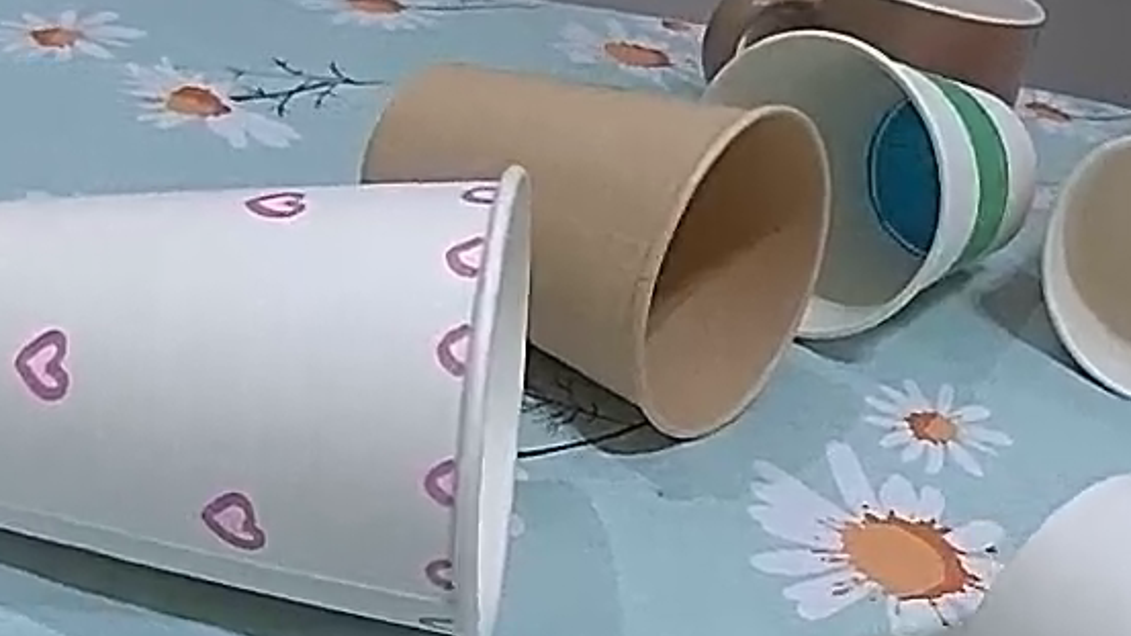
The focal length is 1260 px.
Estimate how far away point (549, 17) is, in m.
0.501
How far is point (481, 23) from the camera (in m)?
0.475
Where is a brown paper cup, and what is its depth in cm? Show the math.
Location: (626, 244)
Edges: (571, 373), (609, 89)
Apparent span = sqrt((609 - 571)**2 + (373 - 89)**2) = 287 px
Physical span ~ 5.7 cm
Depth = focal length * physical span / apparent span = 1260 * 5.7 / 287 = 25.0 cm
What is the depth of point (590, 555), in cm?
22.5
